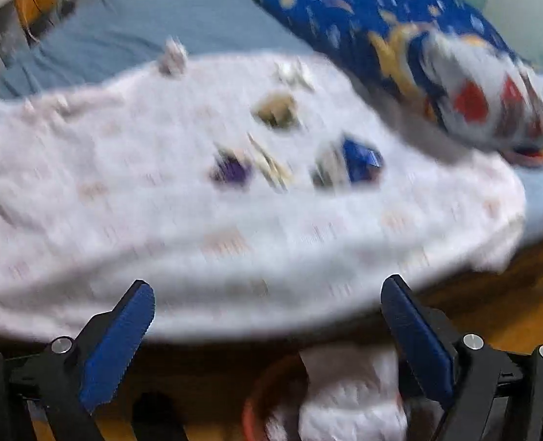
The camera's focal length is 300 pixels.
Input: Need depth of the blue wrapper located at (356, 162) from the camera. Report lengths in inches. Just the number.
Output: 11.7
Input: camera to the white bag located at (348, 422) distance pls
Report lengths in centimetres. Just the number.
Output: 42.5
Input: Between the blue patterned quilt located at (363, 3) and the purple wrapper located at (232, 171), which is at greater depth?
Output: blue patterned quilt
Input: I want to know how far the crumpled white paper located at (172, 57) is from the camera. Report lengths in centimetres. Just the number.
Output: 46.5
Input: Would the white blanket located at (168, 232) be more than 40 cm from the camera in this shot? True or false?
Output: False
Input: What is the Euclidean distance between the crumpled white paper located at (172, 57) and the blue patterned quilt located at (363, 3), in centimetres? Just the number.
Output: 53.7
